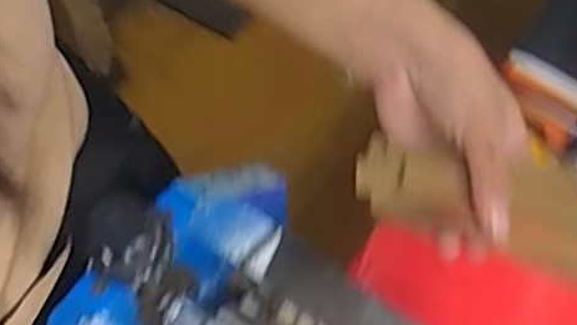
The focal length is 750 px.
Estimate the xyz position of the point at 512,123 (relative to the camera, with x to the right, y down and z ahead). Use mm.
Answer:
(120, -21, 398)

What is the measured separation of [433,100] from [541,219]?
0.277ft

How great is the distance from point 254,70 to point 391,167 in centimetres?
131.1

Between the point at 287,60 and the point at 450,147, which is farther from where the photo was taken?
the point at 287,60

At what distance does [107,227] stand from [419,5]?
0.645ft

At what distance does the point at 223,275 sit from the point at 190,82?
1272 mm

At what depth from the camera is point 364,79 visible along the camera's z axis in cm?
41.2

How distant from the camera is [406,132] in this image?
406 millimetres

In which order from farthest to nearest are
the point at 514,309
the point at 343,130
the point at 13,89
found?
the point at 343,130 → the point at 514,309 → the point at 13,89

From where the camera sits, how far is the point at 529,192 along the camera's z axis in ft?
1.283

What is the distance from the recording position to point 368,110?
1605mm

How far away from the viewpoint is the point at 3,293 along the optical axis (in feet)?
1.304

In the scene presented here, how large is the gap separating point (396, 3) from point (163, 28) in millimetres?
1379

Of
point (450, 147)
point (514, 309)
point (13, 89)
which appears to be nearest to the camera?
point (13, 89)

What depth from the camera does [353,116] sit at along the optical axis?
5.242 ft

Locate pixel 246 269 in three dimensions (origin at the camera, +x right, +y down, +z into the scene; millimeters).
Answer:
(-28, 73, 514)

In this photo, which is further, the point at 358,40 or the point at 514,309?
the point at 514,309

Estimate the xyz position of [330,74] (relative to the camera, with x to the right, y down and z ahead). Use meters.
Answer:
(0.089, -0.188, 1.598)

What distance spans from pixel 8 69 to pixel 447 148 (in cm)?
22.4

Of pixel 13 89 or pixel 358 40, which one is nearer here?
pixel 13 89

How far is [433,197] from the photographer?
397 mm

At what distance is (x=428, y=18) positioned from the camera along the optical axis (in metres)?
0.397

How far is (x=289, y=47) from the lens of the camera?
1628mm
